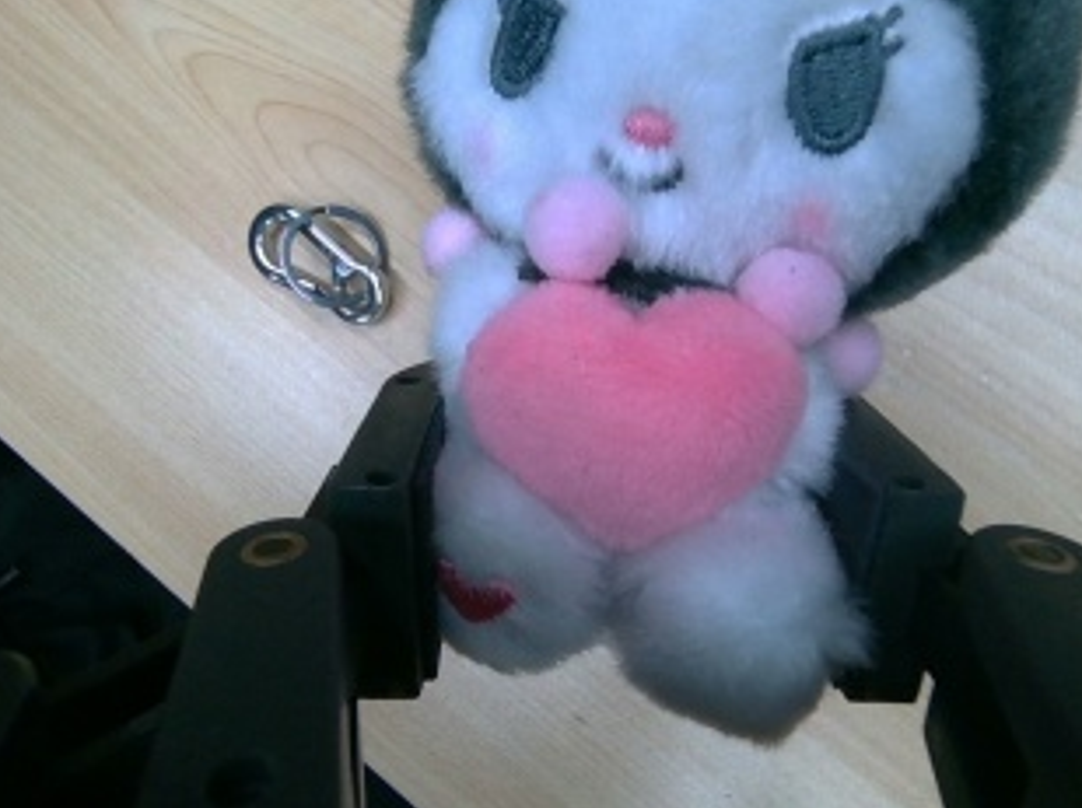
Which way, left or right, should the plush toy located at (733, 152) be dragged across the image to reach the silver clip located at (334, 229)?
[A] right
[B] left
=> B
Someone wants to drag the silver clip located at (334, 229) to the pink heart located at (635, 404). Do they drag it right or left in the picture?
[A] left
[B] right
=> B
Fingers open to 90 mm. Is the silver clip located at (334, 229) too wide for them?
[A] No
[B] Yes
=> A
